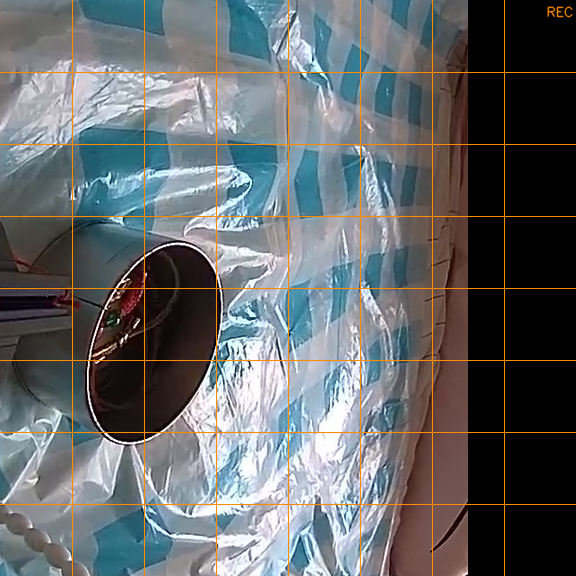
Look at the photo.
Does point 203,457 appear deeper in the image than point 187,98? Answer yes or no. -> Yes.
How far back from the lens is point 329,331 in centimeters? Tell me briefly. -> About 55.4 cm.
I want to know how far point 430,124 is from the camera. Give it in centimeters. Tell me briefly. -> Around 75.6 cm.
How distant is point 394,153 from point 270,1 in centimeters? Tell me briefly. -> I get 36.7 cm.
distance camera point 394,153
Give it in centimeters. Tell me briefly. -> Close to 65.7 cm.
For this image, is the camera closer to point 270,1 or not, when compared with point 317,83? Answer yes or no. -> Yes.
